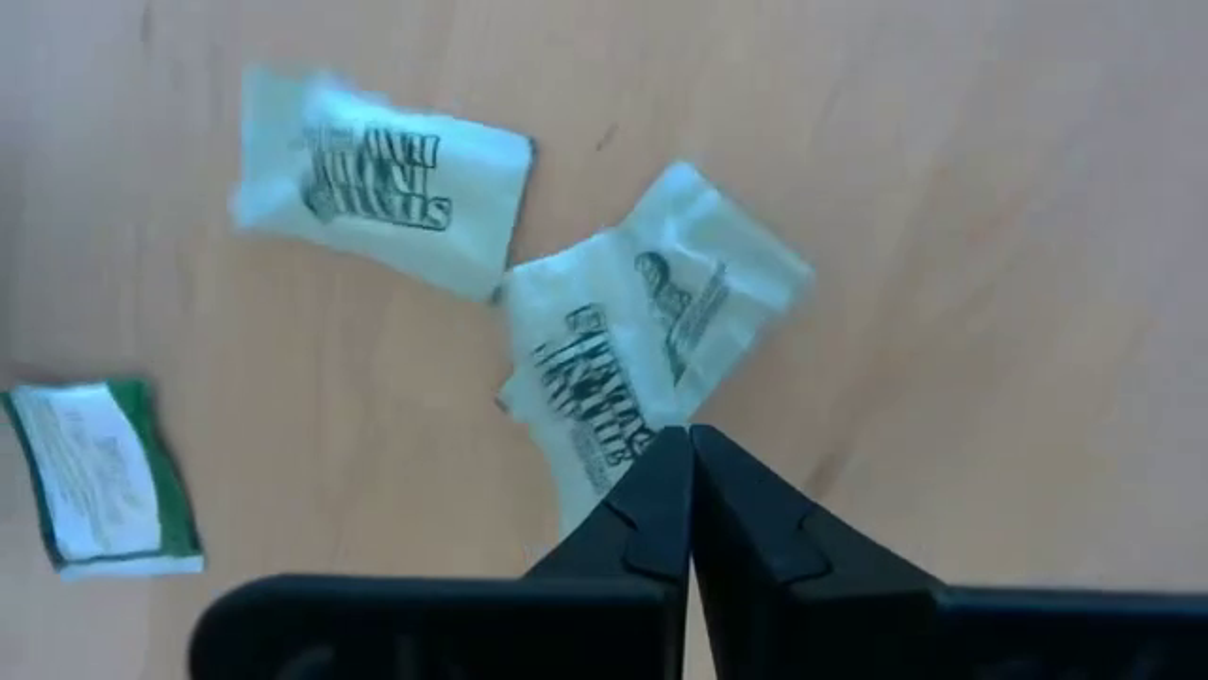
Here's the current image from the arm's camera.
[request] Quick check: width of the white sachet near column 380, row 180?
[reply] 32 mm.
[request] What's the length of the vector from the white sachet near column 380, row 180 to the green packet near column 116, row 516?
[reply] 117 mm.
